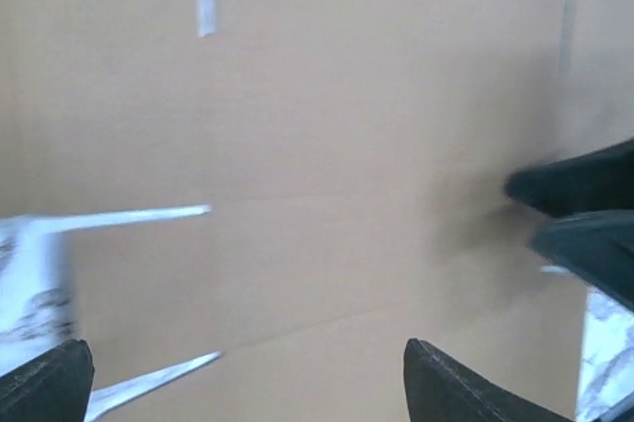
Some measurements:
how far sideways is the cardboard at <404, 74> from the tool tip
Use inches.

Just about 2.8 in to the right.

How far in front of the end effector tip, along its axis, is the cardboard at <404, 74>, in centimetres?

Approx. 16.8 cm.

